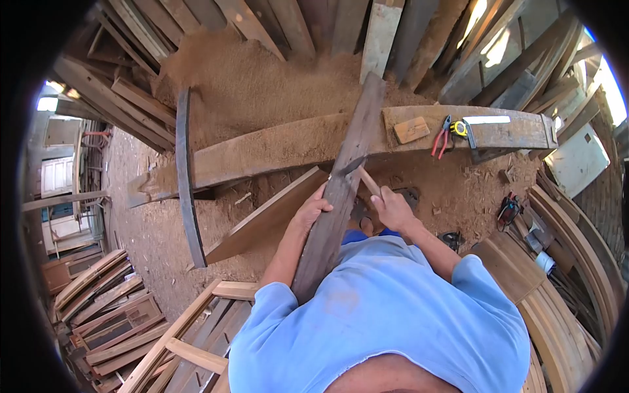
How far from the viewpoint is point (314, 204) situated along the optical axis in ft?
1.627

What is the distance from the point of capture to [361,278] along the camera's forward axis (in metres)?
0.363

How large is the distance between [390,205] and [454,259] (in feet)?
0.683

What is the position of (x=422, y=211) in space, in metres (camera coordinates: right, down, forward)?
(0.632, 0.046, 1.274)

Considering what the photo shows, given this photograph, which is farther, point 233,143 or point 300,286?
point 233,143

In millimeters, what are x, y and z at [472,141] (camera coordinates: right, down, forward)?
(575, -252, 631)

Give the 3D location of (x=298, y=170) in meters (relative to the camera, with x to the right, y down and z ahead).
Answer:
(-0.212, -0.237, 1.378)

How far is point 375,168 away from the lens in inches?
51.72

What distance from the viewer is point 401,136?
2.124 ft

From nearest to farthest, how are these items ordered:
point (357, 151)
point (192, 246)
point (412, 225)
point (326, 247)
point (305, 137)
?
1. point (412, 225)
2. point (326, 247)
3. point (357, 151)
4. point (305, 137)
5. point (192, 246)

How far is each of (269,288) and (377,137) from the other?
608 mm

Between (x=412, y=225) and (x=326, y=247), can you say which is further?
(x=326, y=247)

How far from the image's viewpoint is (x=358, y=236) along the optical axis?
0.865 m

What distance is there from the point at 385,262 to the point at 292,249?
219 millimetres

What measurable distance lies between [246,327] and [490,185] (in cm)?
166.4

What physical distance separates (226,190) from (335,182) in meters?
1.231

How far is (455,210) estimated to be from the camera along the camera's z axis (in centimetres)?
123.3

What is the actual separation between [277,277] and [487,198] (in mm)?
1529

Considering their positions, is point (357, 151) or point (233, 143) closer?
point (357, 151)

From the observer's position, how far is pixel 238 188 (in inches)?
56.84

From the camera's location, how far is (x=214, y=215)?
155.6cm

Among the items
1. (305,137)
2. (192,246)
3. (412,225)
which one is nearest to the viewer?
(412,225)

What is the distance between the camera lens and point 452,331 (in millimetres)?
177
